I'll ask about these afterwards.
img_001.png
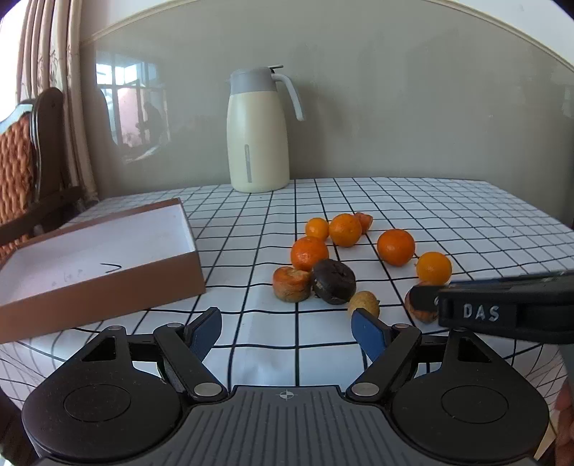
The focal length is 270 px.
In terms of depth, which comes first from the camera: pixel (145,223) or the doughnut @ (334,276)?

the doughnut @ (334,276)

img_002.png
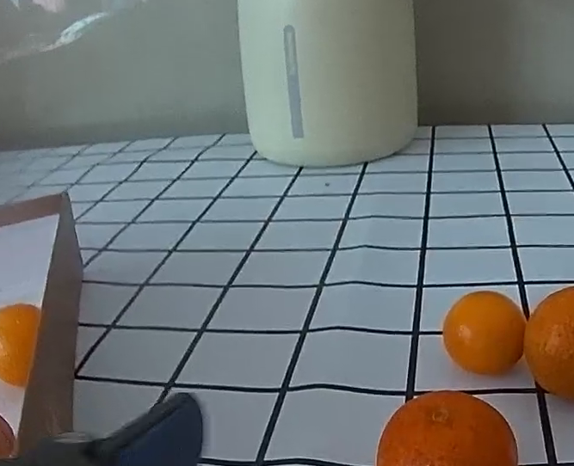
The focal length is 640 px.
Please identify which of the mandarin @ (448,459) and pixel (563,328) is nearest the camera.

the mandarin @ (448,459)

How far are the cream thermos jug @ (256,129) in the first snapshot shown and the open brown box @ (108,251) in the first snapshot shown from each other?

35.6 centimetres

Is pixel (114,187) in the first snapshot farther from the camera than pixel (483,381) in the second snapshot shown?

yep

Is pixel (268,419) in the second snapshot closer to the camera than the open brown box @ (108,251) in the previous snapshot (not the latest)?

yep

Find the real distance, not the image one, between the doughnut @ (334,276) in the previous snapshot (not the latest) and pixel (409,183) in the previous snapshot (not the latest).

47.7 centimetres

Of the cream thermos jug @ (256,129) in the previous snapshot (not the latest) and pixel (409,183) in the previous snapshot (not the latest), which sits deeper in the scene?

pixel (409,183) in the previous snapshot (not the latest)

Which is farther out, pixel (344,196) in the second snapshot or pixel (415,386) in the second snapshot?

pixel (344,196) in the second snapshot

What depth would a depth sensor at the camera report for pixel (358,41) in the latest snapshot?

43.2 centimetres

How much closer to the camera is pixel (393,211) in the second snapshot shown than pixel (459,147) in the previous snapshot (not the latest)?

23.2 centimetres

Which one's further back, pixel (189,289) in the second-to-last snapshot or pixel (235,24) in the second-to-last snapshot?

pixel (235,24) in the second-to-last snapshot

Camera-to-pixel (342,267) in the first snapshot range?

23.0 centimetres

